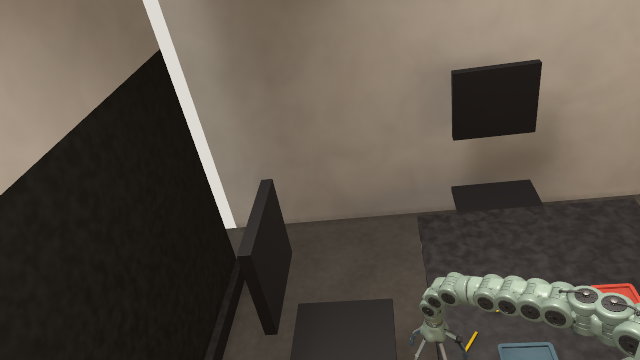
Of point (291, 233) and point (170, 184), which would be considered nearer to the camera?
point (170, 184)

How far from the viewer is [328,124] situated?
320.6 centimetres

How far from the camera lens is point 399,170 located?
11.064ft

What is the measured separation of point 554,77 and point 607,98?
0.385m

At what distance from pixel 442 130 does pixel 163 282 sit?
6.605 feet

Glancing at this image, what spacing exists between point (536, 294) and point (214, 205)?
2182 mm

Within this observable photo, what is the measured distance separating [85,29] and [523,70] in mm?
2116

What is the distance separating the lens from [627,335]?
1.054m

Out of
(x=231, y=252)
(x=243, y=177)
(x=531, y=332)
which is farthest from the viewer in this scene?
(x=243, y=177)

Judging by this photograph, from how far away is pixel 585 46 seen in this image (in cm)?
278.0

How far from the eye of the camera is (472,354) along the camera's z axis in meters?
1.654

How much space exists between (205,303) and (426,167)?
1761mm

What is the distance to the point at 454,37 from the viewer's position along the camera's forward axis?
2.809m

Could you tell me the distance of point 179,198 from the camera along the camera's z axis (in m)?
2.523

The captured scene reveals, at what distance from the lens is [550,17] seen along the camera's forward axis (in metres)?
2.703

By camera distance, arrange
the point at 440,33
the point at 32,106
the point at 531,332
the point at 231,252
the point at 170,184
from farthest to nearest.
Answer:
the point at 231,252
the point at 440,33
the point at 170,184
the point at 531,332
the point at 32,106

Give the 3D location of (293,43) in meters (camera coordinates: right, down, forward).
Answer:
(-0.166, -0.853, 2.906)

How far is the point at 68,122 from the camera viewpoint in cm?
170.7

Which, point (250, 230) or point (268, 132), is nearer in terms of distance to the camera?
point (250, 230)

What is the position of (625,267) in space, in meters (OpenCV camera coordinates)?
(1.219, 0.349, 1.856)

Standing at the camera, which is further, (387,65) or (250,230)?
(387,65)

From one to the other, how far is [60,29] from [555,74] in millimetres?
2691

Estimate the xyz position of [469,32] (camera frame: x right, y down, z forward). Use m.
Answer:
(0.895, -0.883, 2.786)
